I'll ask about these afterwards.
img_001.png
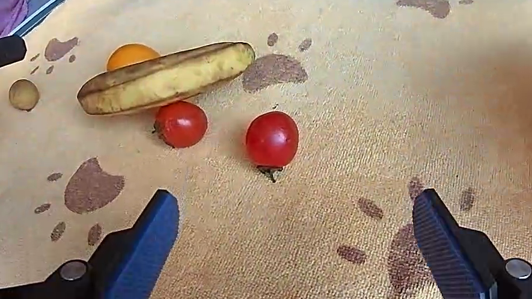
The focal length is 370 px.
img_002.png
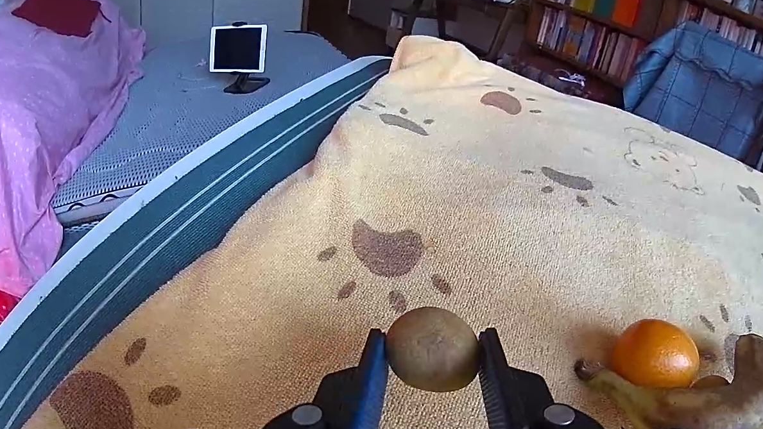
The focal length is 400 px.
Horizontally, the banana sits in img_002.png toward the right.
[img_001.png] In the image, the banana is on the left.
